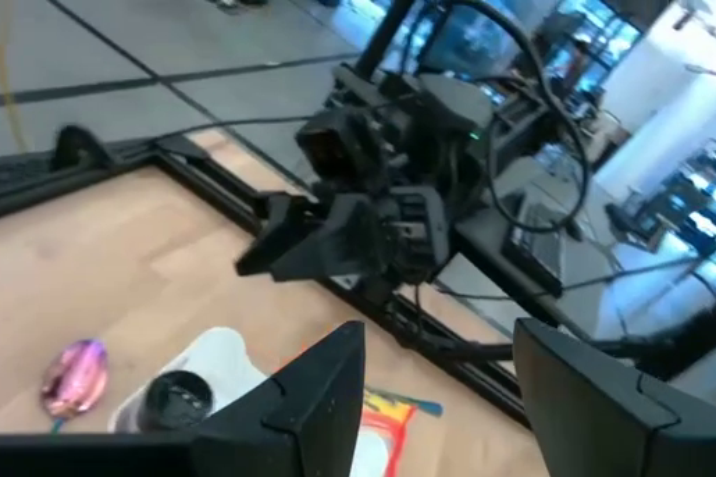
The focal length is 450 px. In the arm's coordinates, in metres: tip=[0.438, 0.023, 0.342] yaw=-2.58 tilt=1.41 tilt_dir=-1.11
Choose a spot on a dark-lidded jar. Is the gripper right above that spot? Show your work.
Dark-lidded jar: at (174, 398)
Where the gripper would land: below the image
Offset right in the image ≈ -0.043 m
Offset up in the image ≈ 0.121 m
Image right, in the arm's axes = (cos(yaw), sin(yaw)) = (cos(-2.58), sin(-2.58)) = (-0.846, -0.533)
Image up, in the arm's axes = (-sin(yaw), cos(yaw)) = (0.533, -0.846)
Move = offset right × image right + offset up × image up = -0.043 × (-0.846, -0.533) + 0.121 × (0.533, -0.846) = (0.101, -0.079) m
Target = tip + move = (0.438, 0.023) + (0.101, -0.079) = (0.539, -0.056) m
Distance to move = √(0.101² + (-0.079)²) = 0.128 m
Lined up (within 0.02 m)? 0.128 ≥ 0.02, so no
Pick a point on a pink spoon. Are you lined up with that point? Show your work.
Pink spoon: at (77, 376)
Where the gripper would land: below the image
Offset right in the image ≈ -0.118 m
Offset up in the image ≈ 0.176 m
Image right, in the arm's axes = (cos(yaw), sin(yaw)) = (cos(-2.58), sin(-2.58)) = (-0.846, -0.533)
Image up, in the arm's axes = (-sin(yaw), cos(yaw)) = (0.533, -0.846)
Move = offset right × image right + offset up × image up = -0.118 × (-0.846, -0.533) + 0.176 × (0.533, -0.846) = (0.194, -0.086) m
Target = tip + move = (0.438, 0.023) + (0.194, -0.086) = (0.632, -0.063) m
Distance to move = √(0.194² + (-0.086)²) = 0.212 m
Lined up (within 0.02 m)? 0.212 ≥ 0.02, so no
